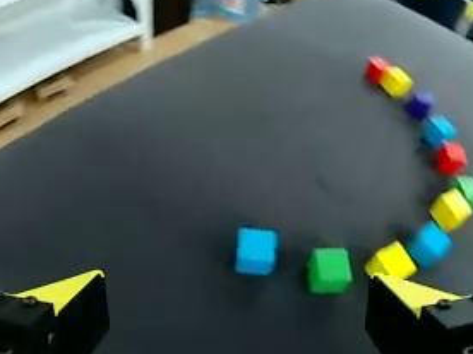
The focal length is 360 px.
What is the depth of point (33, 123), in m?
1.434
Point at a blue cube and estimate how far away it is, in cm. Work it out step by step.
Location: (256, 257)
Edge pixels: (254, 275), (258, 230)
Apparent size = sqrt((258 - 254)**2 + (275 - 230)**2) = 45 px
True size ~ 4.0 cm
Distance from the camera = focal length * true size / apparent size = 360 * 4.0 / 45 = 32.0 cm
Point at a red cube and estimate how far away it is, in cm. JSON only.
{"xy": [449, 156], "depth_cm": 40.1}
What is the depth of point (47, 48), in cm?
154.6
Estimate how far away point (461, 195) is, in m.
0.363
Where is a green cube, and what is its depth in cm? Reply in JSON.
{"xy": [328, 271], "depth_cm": 28.7}
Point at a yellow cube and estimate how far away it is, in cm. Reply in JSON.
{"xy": [449, 211], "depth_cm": 34.4}
